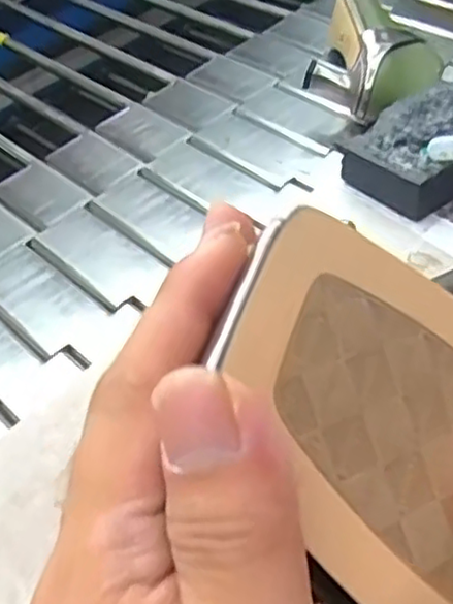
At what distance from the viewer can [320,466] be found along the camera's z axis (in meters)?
0.15

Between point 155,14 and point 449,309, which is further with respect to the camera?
point 155,14

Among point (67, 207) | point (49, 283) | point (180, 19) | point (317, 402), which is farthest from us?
point (180, 19)

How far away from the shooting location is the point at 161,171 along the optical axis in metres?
0.68

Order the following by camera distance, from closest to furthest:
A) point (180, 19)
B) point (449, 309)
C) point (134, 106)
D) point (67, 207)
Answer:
point (449, 309) < point (67, 207) < point (134, 106) < point (180, 19)

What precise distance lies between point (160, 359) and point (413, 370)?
6.2 centimetres

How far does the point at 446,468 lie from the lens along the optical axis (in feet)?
0.54

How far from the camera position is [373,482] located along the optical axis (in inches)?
6.07

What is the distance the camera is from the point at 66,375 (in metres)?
0.52

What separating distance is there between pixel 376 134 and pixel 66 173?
12.30 inches

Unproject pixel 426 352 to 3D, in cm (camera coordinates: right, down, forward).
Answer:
(4.8, 1.2, 17.1)

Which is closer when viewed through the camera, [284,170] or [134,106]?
[284,170]

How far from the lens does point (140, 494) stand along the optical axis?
135 mm

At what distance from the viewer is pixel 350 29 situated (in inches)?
27.31

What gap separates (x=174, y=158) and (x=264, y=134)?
9.2 centimetres

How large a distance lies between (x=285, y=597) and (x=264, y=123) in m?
0.63

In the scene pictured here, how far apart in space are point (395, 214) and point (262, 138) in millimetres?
225

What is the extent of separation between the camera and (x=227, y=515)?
0.12 m

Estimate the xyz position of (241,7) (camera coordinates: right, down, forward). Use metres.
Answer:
(0.021, -0.393, 0.938)

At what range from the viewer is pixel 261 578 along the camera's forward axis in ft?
0.40

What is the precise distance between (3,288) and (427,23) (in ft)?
1.90

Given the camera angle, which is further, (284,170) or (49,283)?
(284,170)

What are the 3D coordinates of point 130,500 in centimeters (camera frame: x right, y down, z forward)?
(-1.8, 3.7, 13.4)
